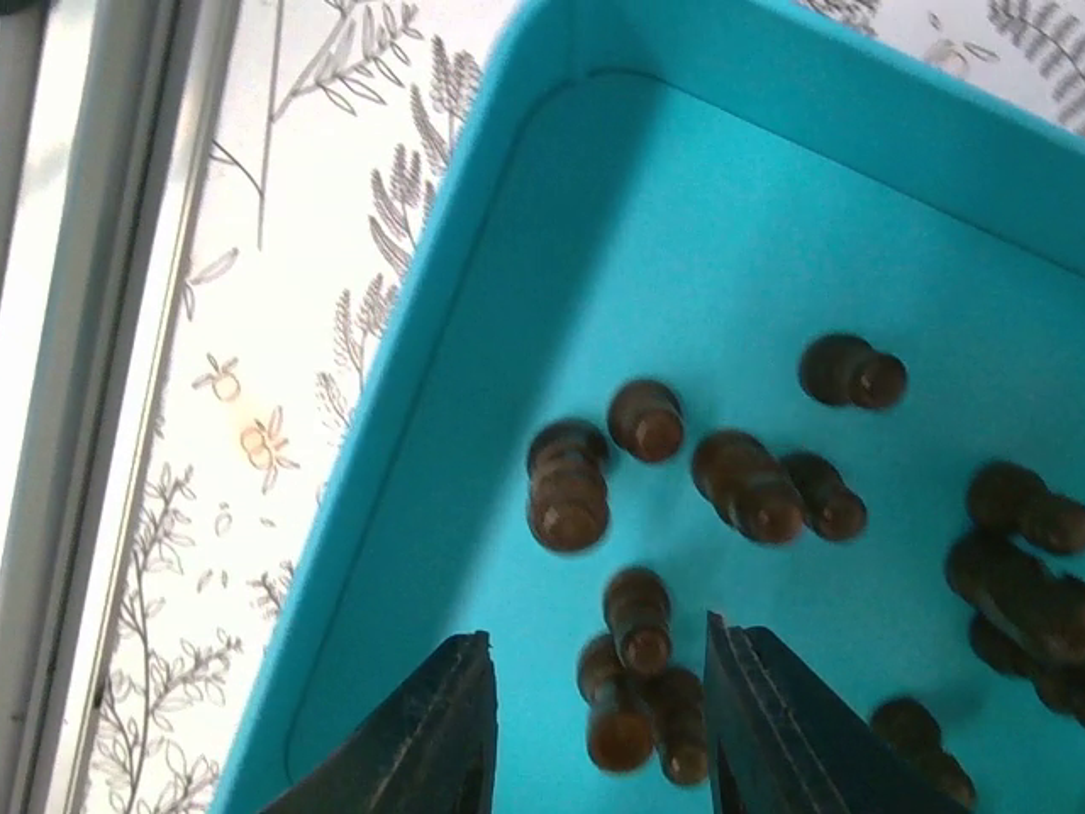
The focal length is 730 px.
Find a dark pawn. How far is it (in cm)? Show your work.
Location: (1014, 507)
Edge pixels: (1024, 537), (1044, 483)
Size in the image = √((1044 − 1024)² + (537 − 483)²) = 58 px
True size ≈ 1.2 cm
Depth = focal length × true size / size in the image = 730 × 1.2 / 58 = 15.1 cm
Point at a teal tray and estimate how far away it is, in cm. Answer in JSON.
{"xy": [734, 187], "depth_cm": 15.1}
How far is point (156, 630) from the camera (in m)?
0.16
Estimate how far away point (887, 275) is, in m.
0.15
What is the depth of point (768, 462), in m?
0.14
